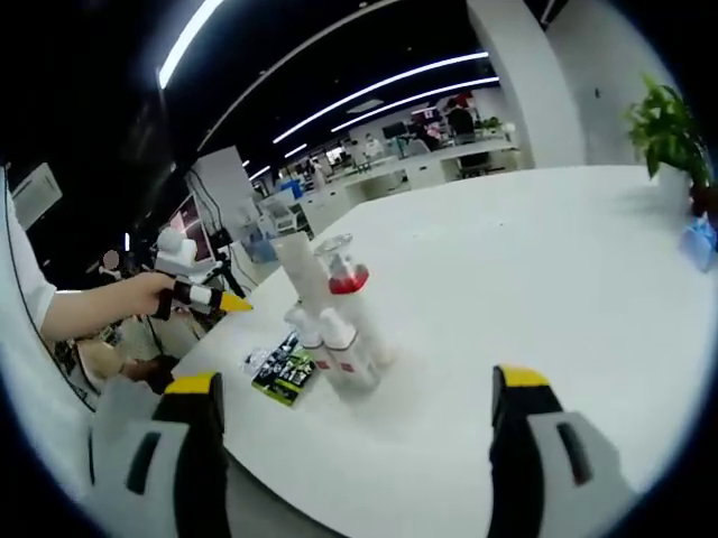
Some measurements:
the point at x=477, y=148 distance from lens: 210.6 centimetres
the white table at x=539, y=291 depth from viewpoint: 26.0 centimetres
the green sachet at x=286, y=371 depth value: 32.3 centimetres
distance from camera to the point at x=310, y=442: 20.8 centimetres
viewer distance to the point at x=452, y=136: 340.5 centimetres
